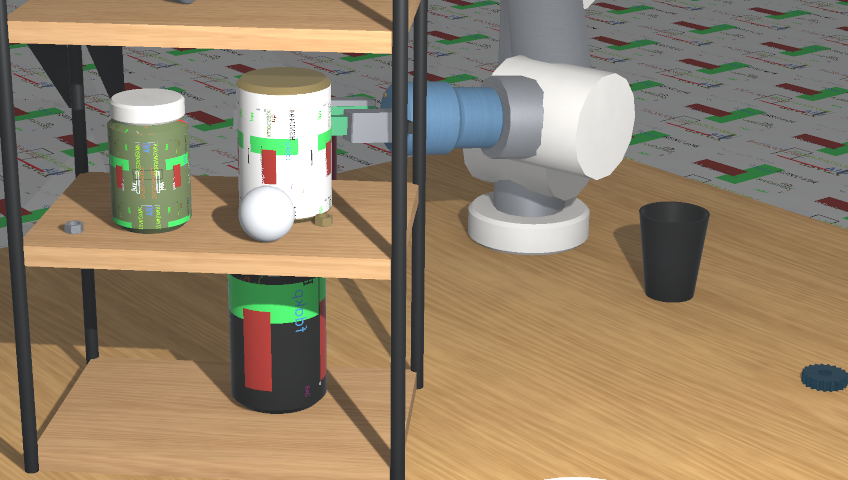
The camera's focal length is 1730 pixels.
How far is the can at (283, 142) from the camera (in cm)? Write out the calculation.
Actual size ~ 10.1 cm
Edges: (283, 67), (284, 191)
Size in the image = sqrt((284 - 283)**2 + (191 - 67)**2) = 124 px
Depth = focal length * actual size / size in the image = 1730 * 10.1 / 124 = 140.9 cm
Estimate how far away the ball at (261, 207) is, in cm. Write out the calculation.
Actual size ~ 4.2 cm
Edges: (247, 193), (286, 233)
Size in the image = sqrt((286 - 247)**2 + (233 - 193)**2) = 56 px
Depth = focal length * actual size / size in the image = 1730 * 4.2 / 56 = 129.8 cm
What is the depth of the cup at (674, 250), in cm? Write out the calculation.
Actual size ~ 10.4 cm
Edges: (674, 202), (674, 302)
Size in the image = 302 - 202 = 100 px
Depth = focal length * actual size / size in the image = 1730 * 10.4 / 100 = 179.9 cm
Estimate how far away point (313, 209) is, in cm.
136.1
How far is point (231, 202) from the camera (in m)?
1.409
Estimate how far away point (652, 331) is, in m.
1.653
